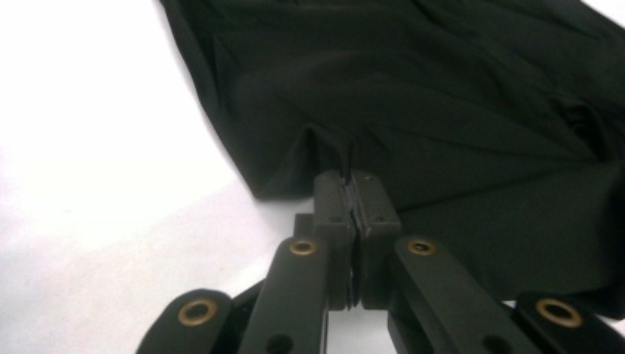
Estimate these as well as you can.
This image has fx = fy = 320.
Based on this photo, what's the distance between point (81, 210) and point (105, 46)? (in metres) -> Roughly 0.086 m.
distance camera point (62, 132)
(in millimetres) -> Point (62, 132) sits about 131 mm away.
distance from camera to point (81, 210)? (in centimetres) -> The camera is 11.9 cm from point (81, 210).
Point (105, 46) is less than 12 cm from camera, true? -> nope
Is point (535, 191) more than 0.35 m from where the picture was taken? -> nope
